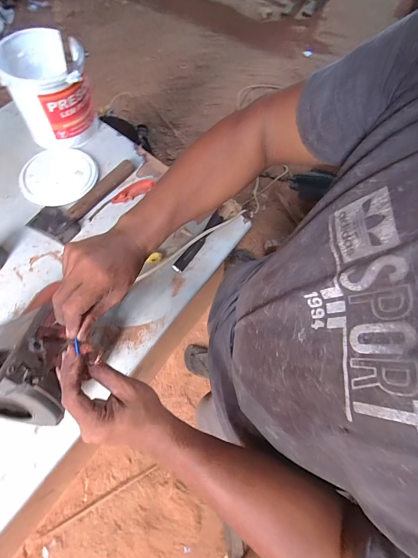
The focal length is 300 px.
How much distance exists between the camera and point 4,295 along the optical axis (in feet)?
1.931

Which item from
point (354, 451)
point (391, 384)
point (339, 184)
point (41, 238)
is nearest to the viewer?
point (391, 384)

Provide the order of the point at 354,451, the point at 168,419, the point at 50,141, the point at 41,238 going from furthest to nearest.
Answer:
the point at 50,141
the point at 41,238
the point at 168,419
the point at 354,451

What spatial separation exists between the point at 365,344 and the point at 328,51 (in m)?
2.208

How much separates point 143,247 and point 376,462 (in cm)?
30.5

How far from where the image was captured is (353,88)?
0.881 ft

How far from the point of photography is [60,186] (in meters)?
0.665

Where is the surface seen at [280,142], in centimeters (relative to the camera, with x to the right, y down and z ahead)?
(9.1, -18.2, 38.7)

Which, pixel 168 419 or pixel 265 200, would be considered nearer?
pixel 168 419

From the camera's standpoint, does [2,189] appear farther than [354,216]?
Yes

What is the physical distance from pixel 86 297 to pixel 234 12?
2794mm

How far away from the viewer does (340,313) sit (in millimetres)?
266

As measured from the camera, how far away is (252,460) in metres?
0.368

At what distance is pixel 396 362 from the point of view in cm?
21.1

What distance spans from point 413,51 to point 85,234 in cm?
61.5

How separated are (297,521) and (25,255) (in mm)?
645

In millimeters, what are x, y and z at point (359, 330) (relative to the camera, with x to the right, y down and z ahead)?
(115, 38, 245)

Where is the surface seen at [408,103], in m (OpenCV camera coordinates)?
(0.145, -0.130, 0.221)

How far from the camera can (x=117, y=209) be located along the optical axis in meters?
0.698

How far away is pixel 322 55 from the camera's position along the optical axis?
1.770 metres

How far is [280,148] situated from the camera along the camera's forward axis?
0.394 meters

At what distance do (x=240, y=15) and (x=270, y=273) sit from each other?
8.882ft
